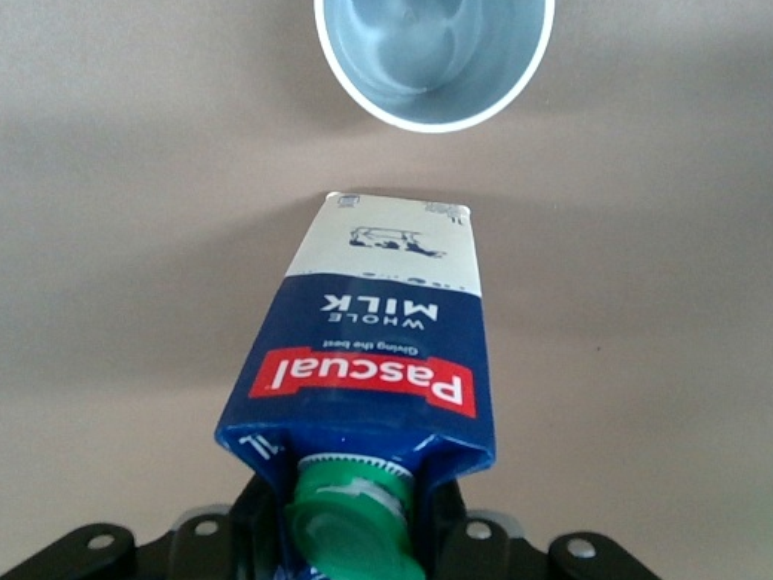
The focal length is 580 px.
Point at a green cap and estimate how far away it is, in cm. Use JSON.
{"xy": [351, 506], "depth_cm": 12.2}
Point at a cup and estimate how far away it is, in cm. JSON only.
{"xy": [434, 12], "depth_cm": 28.0}
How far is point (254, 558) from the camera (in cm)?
12.3
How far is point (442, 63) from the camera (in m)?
0.289
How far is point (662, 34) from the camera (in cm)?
29.1
